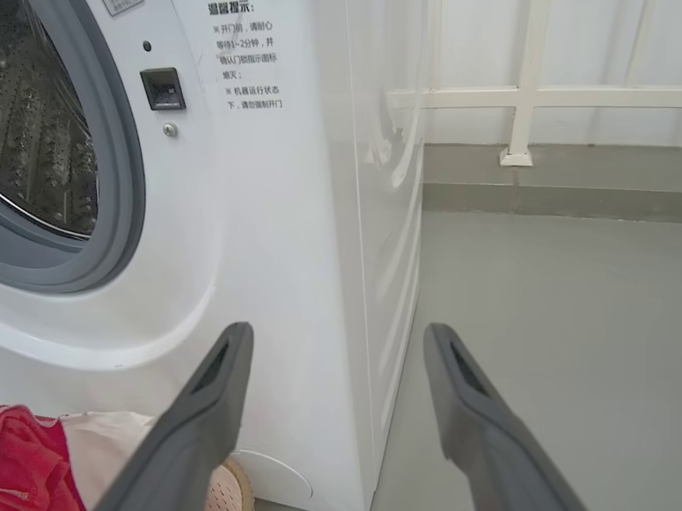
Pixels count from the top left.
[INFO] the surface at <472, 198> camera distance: 995 millimeters
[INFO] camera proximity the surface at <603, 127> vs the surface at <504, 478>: The surface at <504, 478>
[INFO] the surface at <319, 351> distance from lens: 291 millimeters
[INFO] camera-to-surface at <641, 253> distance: 842 millimeters
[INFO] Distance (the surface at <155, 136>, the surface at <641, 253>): 906 millimeters
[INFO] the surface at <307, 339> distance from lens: 288 millimeters
